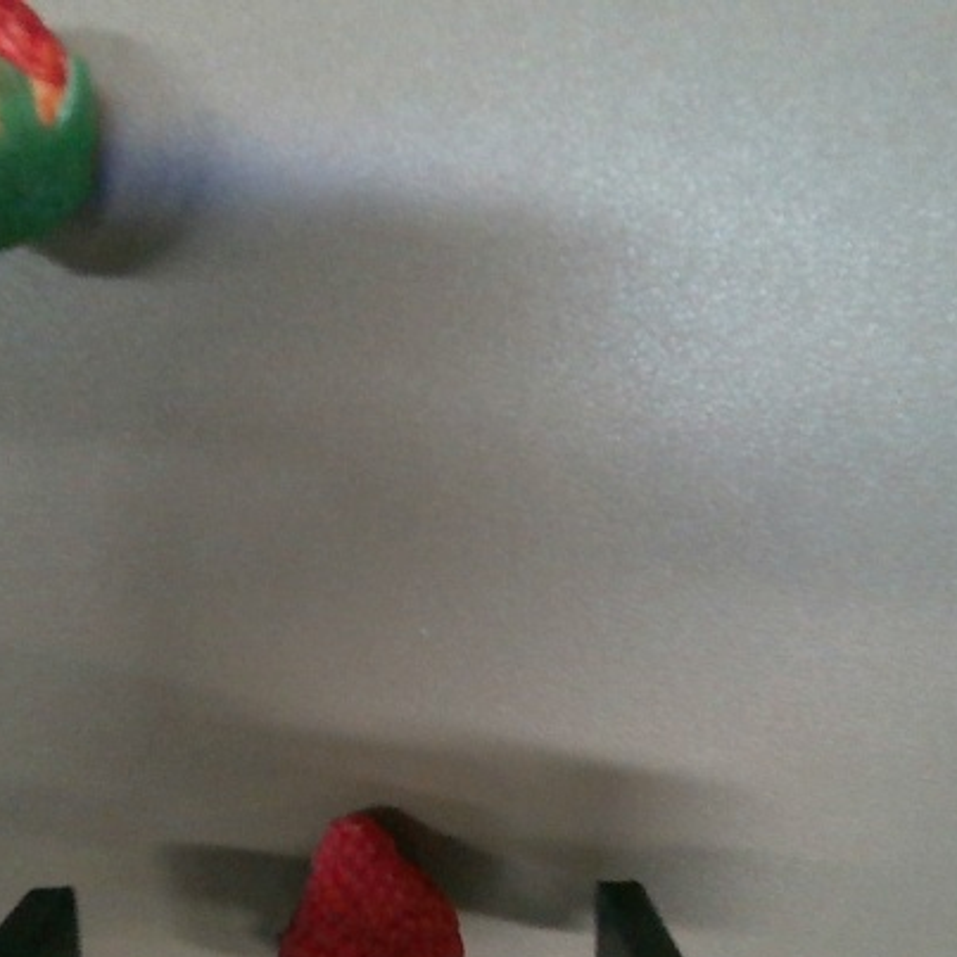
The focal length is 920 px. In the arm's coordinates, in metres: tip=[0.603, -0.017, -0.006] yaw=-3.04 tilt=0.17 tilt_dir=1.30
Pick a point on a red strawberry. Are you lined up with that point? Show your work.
Red strawberry: at (371, 951)
Where the gripper would land: (339, 908)
Offset right in the image ≈ 0.008 m
Offset up in the image ≈ 0.007 m (measured parallel to the ground, though from here the point appears below the landing spot)
Image right, in the arm's axes = (cos(yaw), sin(yaw)) = (cos(-3.04), sin(-3.04)) = (-0.995, -0.101)
Image up, in the arm's axes = (-sin(yaw), cos(yaw)) = (0.101, -0.995)
Move = offset right * image right + offset up * image up = 0.008 * (-0.995, -0.101) + 0.007 * (0.101, -0.995) = (-0.007, -0.008) m
Target = tip + move = (0.603, -0.017) + (-0.007, -0.008) = (0.596, -0.025) m
Distance to move = sqrt((-0.007)^2 + (-0.008)^2) = 0.011 m
Lined up (within 0.02 m)? 0.011 < 0.02, so yes
